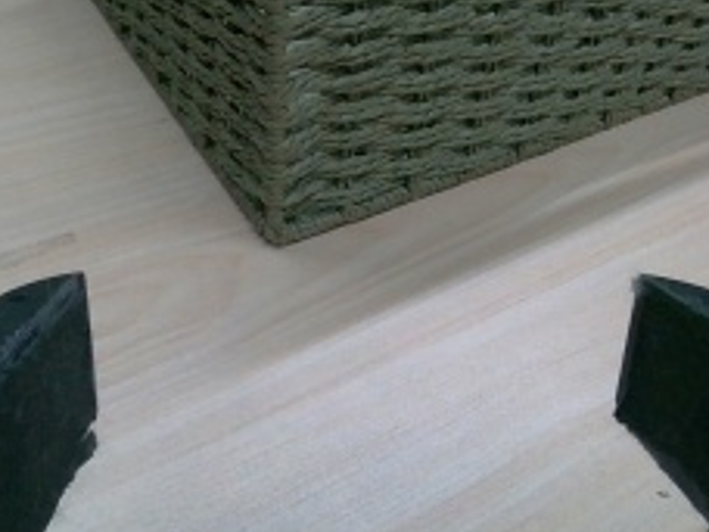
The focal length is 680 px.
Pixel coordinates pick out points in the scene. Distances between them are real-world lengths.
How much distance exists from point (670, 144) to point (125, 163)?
23.7 cm

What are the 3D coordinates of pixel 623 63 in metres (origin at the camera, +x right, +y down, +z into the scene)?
(0.111, -0.084, 0.291)

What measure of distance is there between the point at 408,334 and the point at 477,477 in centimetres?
5.2

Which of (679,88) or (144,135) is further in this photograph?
(679,88)

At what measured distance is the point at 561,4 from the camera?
9.81 inches

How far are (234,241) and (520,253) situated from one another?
0.346ft

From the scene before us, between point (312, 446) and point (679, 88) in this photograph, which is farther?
point (679, 88)

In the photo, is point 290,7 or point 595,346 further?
point 595,346

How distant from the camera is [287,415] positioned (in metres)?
0.198

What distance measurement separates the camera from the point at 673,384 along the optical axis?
0.094 m

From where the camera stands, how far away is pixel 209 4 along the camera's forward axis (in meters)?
0.224

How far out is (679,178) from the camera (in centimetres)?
29.3

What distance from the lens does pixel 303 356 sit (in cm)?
21.3

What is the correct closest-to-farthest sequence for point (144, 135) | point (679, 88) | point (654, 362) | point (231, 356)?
1. point (654, 362)
2. point (231, 356)
3. point (144, 135)
4. point (679, 88)

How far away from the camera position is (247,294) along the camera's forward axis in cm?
22.9

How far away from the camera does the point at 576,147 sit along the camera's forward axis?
30.4 cm

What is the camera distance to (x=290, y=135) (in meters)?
0.216

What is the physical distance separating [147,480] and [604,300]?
16.2 centimetres

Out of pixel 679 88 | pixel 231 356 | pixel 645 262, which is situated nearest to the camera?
pixel 231 356

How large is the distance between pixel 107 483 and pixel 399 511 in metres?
0.079

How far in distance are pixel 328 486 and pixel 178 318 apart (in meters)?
0.075

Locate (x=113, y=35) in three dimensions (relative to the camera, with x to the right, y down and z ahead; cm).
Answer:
(-12.6, -12.0, 34.2)

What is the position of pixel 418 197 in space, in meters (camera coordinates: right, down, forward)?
(0.024, -0.027, 0.269)
